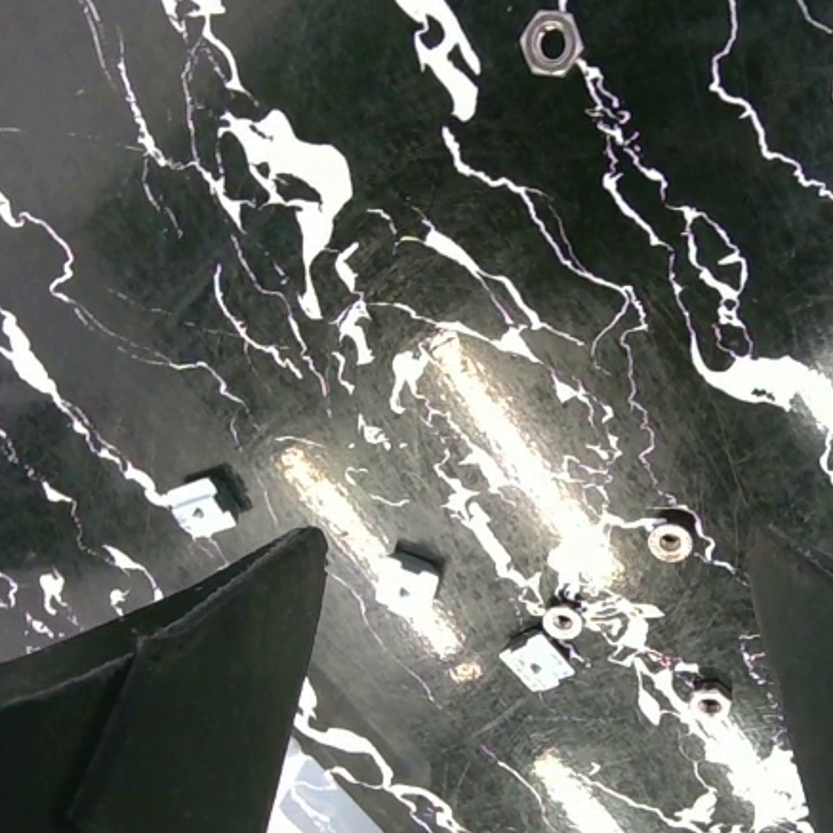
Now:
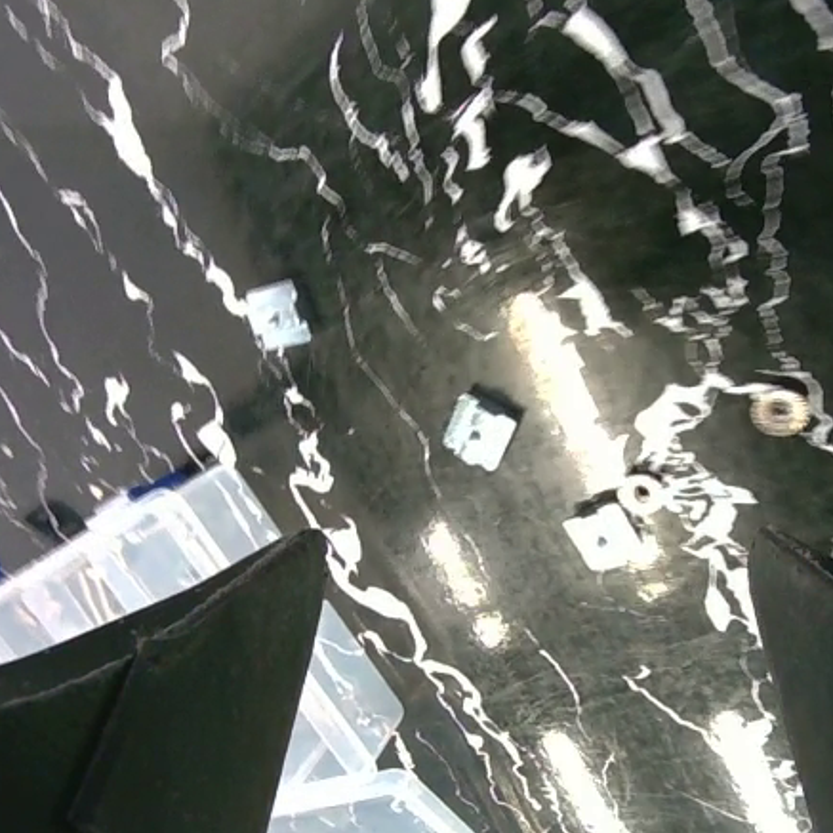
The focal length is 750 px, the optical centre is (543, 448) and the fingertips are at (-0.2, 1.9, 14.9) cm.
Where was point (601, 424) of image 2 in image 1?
[514, 566]
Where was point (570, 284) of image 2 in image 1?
[468, 452]
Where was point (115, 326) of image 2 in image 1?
[40, 528]
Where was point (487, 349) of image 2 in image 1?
[402, 514]
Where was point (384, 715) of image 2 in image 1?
out of view
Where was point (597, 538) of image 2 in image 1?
[530, 664]
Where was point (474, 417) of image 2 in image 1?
[400, 575]
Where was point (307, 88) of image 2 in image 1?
[196, 309]
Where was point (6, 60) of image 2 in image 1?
out of view
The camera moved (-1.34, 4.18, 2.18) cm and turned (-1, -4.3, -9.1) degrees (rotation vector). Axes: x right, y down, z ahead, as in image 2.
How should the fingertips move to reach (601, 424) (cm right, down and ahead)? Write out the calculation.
Same point in image 1: (514, 566)
Lens distortion: small
Corrected for the turn = (514, 566) rotated by (1, 4.3, 9.1) degrees = (553, 551)
Parallax in y = 551 - 424 = 127 px
Pixels from centre = 551 - 448 = 103 px
Depth = (focal length * move down - pixels from centre * move ahead) / parallax = (750 * 4.18 - 103 * 2.18) / 127 = (3135 - 224.54) / 127 = 2910.46 / 127 = 22.9 cm
Right of the camera = (x - centre x) * depth / focal length = (601 - 543) * 22.9 / 750 = 1.8 cm
Down from the camera = (y - centre y) * depth / focal length = (424 - 448) * 22.9 / 750 = -0.7 cm
From the fingertips = (right, down, depth) - fingertips = (1.8, -0.7, 22.9) - (-0.2, 1.9, 14.9) = (2.0, -2.6, 8.0) cm
Between the fingers? no
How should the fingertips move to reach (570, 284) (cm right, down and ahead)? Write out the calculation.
Same point in image 1: (468, 452)
Lens distortion: small
Corrected for the turn = (468, 452) rotated by (1, 4.3, 9.1) degrees = (526, 432)
Parallax in y = 432 - 284 = 148 px
Pixels from centre = 432 - 448 = -16 px
Depth = (focal length * move down - pixels from centre * move ahead) / parallax = (750 * 4.18 - (-16) * 2.18) / 148 = (3135 - (-34.88)) / 148 = 3169.88 / 148 = 21.4 cm
Right of the camera = (x - centre x) * depth / focal length = (570 - 543) * 21.4 / 750 = 0.8 cm
Down from the camera = (y - centre y) * depth / focal length = (284 - 448) * 21.4 / 750 = -4.7 cm
From the fingertips = (right, down, depth) - fingertips = (0.8, -4.7, 21.4) - (-0.2, 1.9, 14.9) = (1.0, -6.6, 6.5) cm
Between the fingers? no
